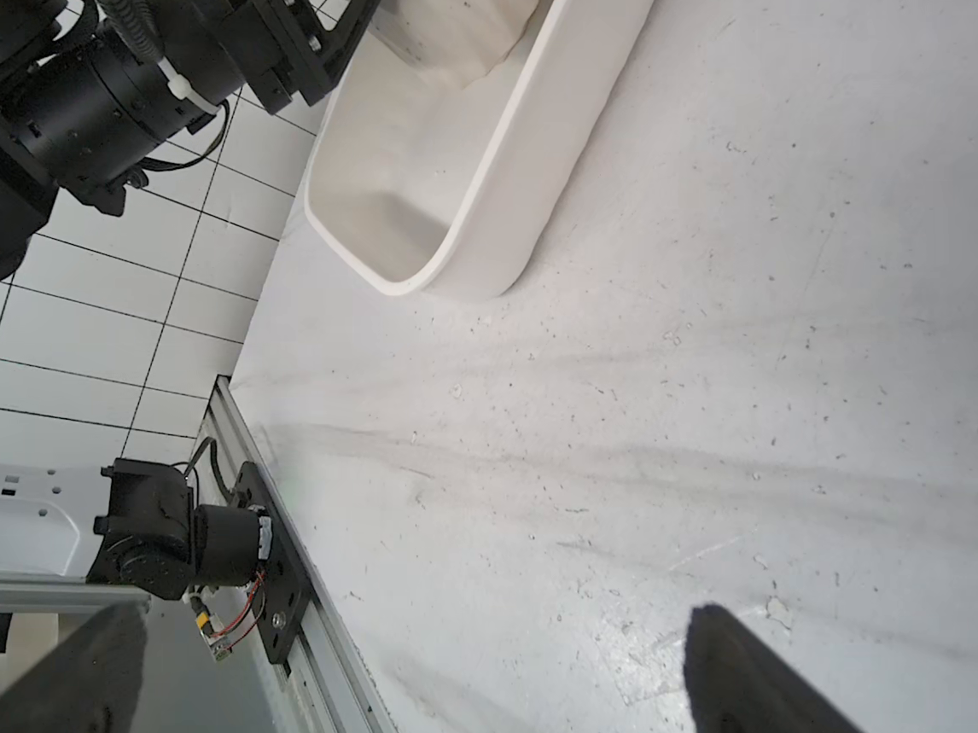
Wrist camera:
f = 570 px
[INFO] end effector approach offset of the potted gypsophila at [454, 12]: 0.26 meters
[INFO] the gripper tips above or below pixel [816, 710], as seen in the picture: Above
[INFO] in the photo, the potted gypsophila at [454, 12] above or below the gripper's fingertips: Above
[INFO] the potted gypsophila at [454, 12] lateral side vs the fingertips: Right
